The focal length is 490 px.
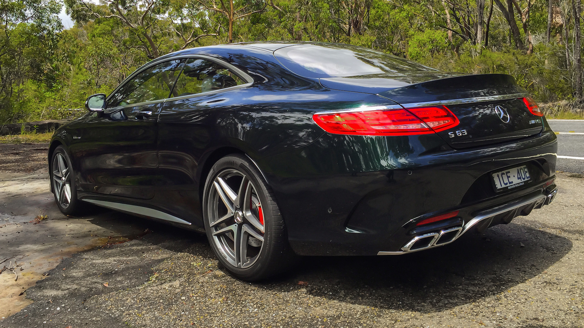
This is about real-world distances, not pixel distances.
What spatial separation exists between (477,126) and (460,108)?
0.13 metres

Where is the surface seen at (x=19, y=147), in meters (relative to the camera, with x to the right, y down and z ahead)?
(-6.08, -0.37, 10.84)

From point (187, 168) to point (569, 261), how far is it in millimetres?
2448

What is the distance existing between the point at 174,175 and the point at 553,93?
17.9 metres

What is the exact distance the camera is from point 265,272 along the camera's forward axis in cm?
276

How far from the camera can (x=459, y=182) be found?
234cm

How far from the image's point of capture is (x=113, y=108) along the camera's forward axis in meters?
4.22

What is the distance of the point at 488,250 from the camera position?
3180mm

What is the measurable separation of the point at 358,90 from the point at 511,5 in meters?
26.5

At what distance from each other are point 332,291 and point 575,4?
1908cm

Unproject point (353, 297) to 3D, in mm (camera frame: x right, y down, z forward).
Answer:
(327, 718, 2600)

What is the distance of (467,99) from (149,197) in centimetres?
239

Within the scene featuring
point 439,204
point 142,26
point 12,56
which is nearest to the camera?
point 439,204

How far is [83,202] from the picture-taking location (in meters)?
4.71

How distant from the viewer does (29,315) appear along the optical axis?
255cm

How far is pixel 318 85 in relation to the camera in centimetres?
265

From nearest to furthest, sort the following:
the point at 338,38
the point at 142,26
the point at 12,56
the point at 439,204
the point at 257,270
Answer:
the point at 439,204 → the point at 257,270 → the point at 12,56 → the point at 142,26 → the point at 338,38

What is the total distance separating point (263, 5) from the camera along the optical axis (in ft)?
94.9

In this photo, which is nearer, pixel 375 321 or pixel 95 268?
pixel 375 321

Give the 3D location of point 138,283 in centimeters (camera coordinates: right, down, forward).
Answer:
(-94, 73, 297)

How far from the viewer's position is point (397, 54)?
1435 inches

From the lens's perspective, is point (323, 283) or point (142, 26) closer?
point (323, 283)

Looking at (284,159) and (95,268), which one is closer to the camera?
(284,159)
